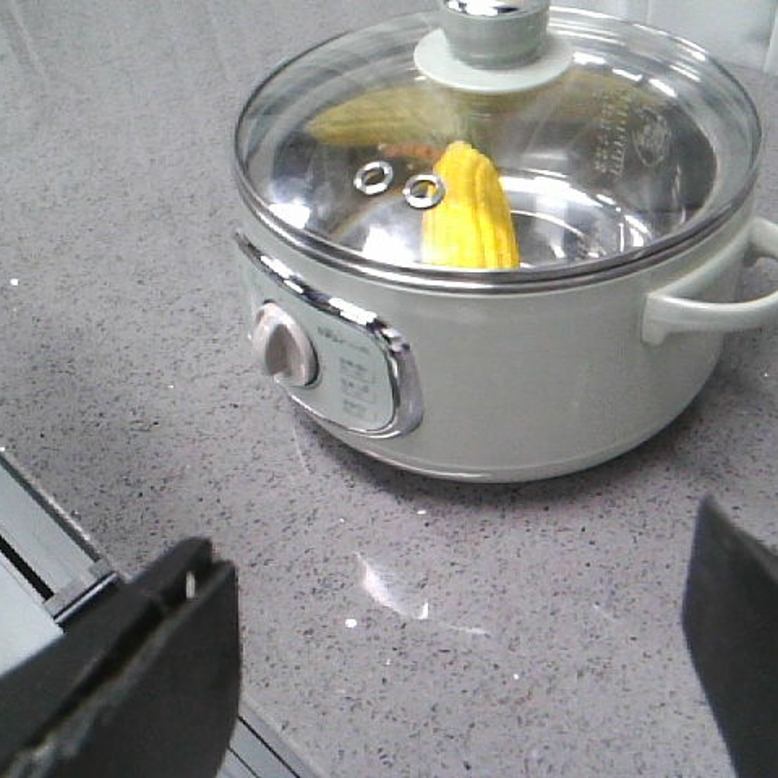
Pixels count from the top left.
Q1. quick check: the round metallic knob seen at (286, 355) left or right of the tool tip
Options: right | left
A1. left

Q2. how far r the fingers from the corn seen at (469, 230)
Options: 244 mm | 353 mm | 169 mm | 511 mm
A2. 244 mm

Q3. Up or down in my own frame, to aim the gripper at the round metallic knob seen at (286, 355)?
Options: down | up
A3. down

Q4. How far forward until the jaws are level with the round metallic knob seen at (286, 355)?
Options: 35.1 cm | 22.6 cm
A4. 22.6 cm

